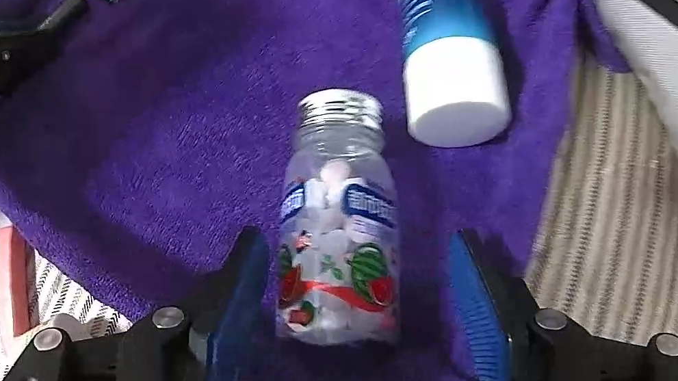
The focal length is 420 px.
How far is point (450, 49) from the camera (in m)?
0.141
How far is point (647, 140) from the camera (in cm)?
16.2
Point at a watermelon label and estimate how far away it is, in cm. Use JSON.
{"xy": [339, 246], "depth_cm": 11.2}
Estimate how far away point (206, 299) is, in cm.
8.1
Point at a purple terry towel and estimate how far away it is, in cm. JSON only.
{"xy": [187, 89], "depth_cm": 18.0}
